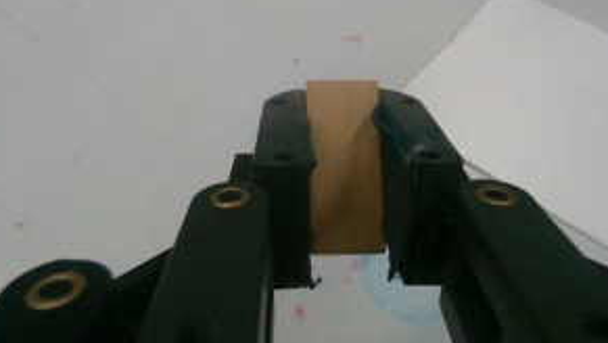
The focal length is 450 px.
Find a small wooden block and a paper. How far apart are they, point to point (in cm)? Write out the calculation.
Small wooden block: at (341, 101), depth ≈ 10.0 cm
Paper: at (583, 122), depth ≈ 21.3 cm
Gap in the image plane ≈ 12.2 cm
Depth gap = 21.3 − 10.0 = 11.3 cm
Straight-line distance = √(gap in the image plane² + depth gap²) = √(12.2² + 11.3²) = 16.6 cm
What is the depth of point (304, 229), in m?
0.084
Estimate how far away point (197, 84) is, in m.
0.234
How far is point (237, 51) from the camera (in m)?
0.241
